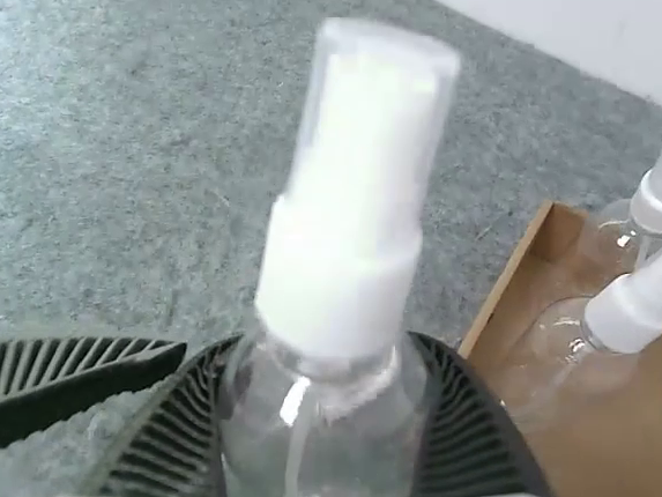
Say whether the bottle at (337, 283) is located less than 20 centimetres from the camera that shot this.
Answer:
Yes.
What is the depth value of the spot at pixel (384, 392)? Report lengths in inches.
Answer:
Roughly 3.9 inches.
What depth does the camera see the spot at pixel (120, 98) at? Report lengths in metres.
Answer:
It's about 0.418 metres away.
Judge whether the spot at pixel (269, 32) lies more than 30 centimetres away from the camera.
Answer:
Yes.
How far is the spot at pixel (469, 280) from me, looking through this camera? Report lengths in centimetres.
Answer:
I'd estimate 35.8 centimetres.
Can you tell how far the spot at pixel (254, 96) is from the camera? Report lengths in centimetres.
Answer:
That's 42.4 centimetres.
